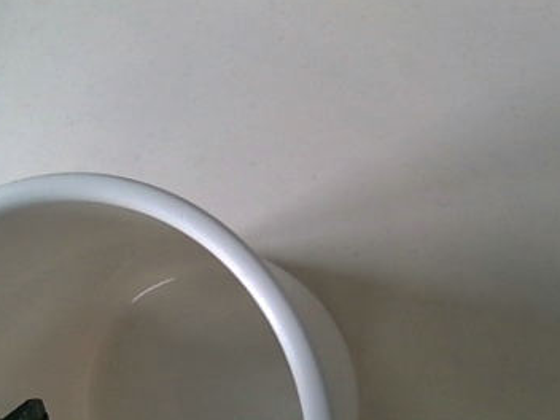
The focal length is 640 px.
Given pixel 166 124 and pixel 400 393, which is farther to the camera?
pixel 166 124

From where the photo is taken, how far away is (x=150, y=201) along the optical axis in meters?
0.101

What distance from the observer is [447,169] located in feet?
0.594

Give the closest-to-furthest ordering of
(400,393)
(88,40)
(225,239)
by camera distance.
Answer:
1. (225,239)
2. (400,393)
3. (88,40)

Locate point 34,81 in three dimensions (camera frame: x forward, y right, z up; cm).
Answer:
(21.6, -8.3, 4.3)

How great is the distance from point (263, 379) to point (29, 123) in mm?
116

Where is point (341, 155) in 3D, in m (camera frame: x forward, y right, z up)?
(0.188, 0.018, 0.016)

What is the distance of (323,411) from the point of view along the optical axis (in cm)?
8.9

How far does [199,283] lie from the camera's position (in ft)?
0.616

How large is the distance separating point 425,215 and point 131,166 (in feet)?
0.301

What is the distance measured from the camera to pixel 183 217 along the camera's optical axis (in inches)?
3.90

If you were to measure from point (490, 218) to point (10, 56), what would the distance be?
0.166m

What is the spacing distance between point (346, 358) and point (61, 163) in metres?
0.111

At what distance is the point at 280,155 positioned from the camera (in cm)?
19.2

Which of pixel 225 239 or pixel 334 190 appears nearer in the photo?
pixel 225 239

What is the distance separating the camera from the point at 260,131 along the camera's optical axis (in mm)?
195

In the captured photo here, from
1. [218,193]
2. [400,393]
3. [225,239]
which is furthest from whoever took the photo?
[218,193]

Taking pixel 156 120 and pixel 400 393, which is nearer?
pixel 400 393

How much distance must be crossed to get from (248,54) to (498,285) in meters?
0.101

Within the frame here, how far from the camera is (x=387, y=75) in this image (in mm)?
190

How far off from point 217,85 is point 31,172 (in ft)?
0.224

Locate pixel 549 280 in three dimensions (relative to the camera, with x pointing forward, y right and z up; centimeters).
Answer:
(16.9, 7.1, -1.9)

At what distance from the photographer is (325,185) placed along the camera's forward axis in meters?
0.187
